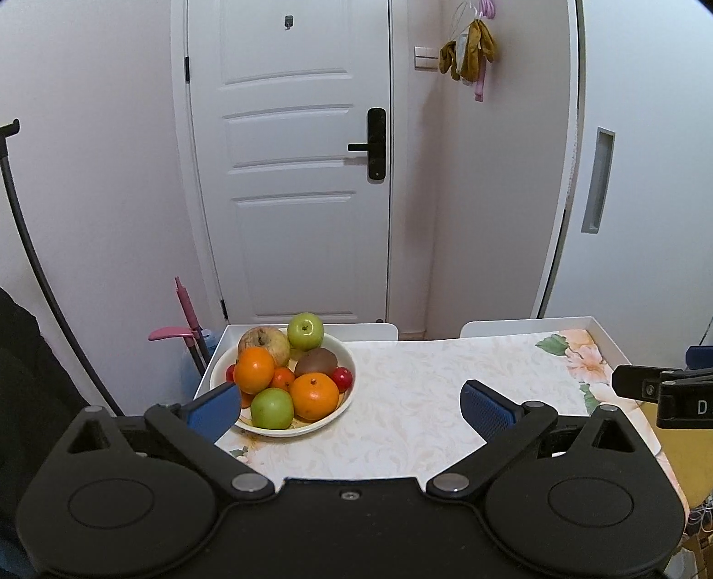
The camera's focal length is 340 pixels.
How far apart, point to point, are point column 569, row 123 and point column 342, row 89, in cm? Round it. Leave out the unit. 89
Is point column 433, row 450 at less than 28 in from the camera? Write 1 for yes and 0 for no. 1
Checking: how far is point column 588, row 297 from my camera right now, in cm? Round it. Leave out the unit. 60
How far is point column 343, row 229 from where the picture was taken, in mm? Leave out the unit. 1357
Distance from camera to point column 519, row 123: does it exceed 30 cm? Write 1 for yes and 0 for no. 1
